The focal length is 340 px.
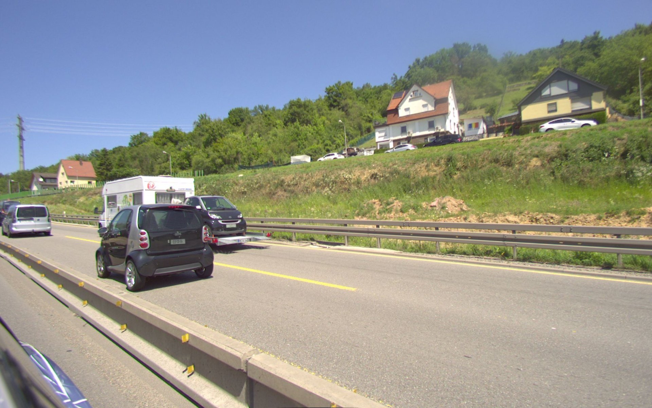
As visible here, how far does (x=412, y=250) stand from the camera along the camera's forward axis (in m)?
10.4

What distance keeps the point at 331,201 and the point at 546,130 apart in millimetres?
22404

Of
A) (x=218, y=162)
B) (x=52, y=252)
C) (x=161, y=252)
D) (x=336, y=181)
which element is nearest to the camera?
(x=161, y=252)

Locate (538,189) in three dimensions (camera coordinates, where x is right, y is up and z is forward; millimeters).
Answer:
(14251, 816, 22226)

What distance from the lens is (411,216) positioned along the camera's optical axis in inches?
763

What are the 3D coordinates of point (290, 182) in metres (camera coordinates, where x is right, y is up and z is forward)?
(-3.51, 2.29, 39.42)

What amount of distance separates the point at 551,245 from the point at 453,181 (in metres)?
20.3

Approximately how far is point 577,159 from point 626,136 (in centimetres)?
519

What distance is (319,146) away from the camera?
6934cm

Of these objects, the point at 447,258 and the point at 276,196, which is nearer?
the point at 447,258

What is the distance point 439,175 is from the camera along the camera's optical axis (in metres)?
28.5

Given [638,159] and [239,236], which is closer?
[239,236]

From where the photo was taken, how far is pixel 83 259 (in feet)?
32.9

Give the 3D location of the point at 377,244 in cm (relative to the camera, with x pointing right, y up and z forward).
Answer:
(218, -158, 1302)

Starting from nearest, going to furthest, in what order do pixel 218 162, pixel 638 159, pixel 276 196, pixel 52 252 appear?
pixel 52 252, pixel 638 159, pixel 276 196, pixel 218 162

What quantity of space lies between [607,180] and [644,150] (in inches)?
137

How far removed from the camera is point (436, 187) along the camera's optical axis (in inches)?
1086

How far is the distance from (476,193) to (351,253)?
1809 cm

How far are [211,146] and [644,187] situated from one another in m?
69.3

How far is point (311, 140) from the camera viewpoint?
70.1 meters

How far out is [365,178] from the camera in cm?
3429

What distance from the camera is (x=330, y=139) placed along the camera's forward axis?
74737mm

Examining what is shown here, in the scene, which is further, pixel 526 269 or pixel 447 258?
pixel 447 258
